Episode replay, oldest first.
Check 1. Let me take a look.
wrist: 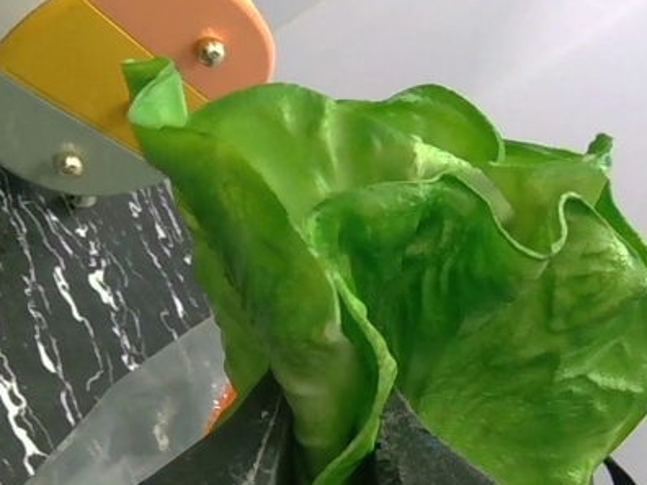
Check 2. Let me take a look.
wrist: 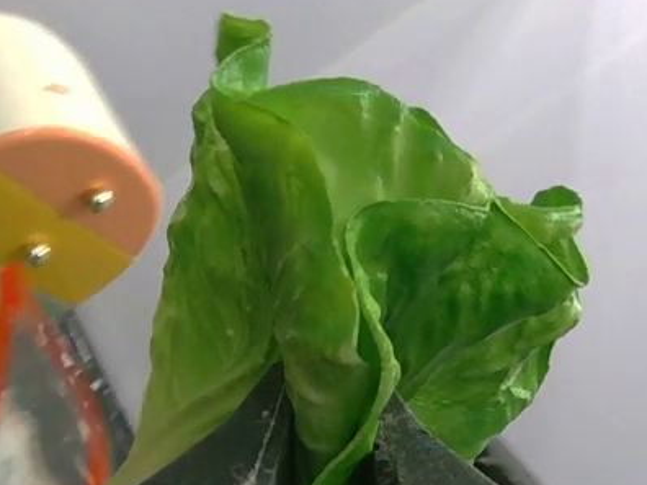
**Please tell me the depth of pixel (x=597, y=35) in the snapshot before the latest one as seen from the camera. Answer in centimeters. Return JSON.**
{"answer_cm": 80.5}

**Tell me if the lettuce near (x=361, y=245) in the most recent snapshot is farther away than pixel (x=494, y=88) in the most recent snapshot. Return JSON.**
{"answer": false}

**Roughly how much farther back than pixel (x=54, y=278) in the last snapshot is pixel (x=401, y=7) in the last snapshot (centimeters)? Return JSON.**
{"answer_cm": 32.1}

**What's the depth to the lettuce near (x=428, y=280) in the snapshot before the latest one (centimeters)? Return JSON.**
{"answer_cm": 12.8}

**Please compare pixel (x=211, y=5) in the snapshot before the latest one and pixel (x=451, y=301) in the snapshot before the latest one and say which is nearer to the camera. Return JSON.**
{"answer": "pixel (x=451, y=301) in the snapshot before the latest one"}

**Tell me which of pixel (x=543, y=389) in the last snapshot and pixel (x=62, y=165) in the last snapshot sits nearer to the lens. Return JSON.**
{"answer": "pixel (x=62, y=165) in the last snapshot"}

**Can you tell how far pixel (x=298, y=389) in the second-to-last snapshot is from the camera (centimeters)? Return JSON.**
{"answer_cm": 10.7}

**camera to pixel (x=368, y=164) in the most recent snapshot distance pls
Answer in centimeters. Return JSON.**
{"answer_cm": 13.2}

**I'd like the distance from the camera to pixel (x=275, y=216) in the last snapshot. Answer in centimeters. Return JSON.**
{"answer_cm": 12.2}

